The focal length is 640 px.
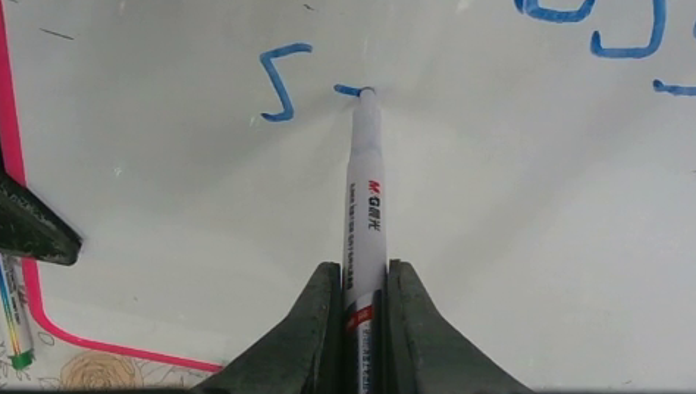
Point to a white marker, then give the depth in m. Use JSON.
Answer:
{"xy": [363, 193], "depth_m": 0.140}

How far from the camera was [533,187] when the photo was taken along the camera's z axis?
0.678 feet

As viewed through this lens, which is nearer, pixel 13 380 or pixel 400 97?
pixel 400 97

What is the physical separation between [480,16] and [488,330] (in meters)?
0.15

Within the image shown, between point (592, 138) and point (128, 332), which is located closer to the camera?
point (592, 138)

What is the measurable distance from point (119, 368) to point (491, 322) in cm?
19.2

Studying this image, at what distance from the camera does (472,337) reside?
27.1cm

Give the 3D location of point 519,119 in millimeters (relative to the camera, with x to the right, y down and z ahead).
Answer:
(51, -23, 188)

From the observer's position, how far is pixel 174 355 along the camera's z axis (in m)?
0.31

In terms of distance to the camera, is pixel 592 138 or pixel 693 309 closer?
pixel 592 138

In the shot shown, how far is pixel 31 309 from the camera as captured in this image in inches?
11.38

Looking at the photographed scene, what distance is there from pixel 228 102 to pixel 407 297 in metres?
0.10

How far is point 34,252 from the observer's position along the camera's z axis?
0.24 m

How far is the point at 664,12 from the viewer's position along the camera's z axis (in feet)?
0.52

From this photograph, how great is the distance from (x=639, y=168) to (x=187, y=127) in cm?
14.3

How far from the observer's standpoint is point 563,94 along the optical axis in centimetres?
18.0

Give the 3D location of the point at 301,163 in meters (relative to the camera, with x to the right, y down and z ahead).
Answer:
(-0.015, -0.011, 0.210)

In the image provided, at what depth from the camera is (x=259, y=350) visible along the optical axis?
94 millimetres
